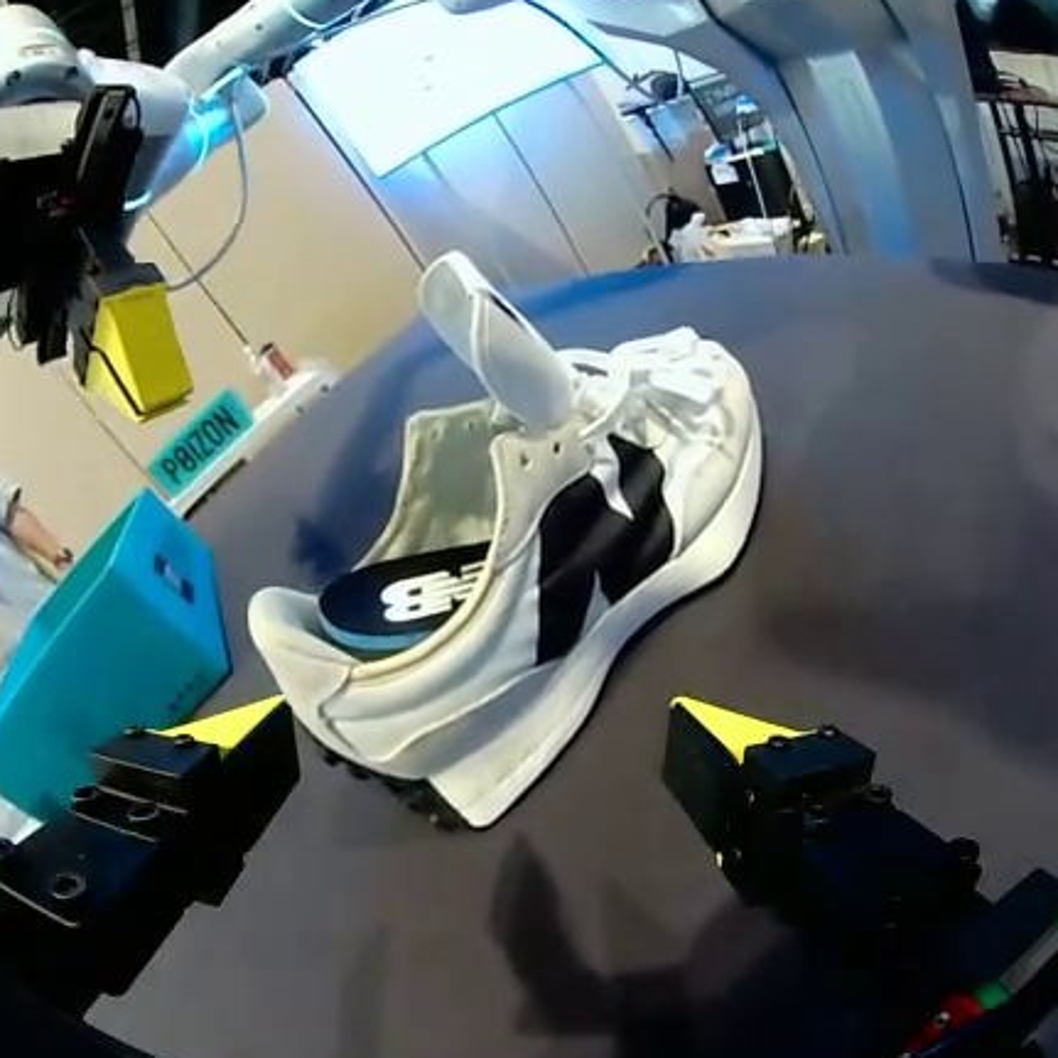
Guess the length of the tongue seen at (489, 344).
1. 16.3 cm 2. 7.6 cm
2.
